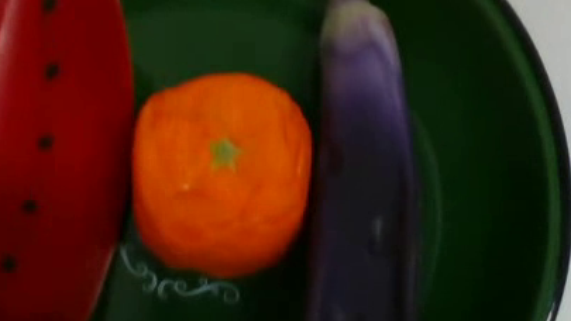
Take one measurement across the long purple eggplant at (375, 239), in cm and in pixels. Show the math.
Physical span ≈ 3.0 cm
Endpoints: (312, 234), (420, 243)
Apparent span = sqrt((420 - 312)^2 + (243 - 234)^2) = 108 px
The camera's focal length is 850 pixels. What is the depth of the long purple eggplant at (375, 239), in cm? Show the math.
Distance = focal length * physical span / apparent span = 850 * 3.0 / 108 = 23.6 cm
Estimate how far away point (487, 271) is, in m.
0.269
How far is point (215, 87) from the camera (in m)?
0.242
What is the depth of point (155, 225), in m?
0.244
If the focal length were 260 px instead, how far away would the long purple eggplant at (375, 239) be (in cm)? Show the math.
Distance = focal length * physical span / apparent span = 260 * 3.0 / 108 = 7.2 cm
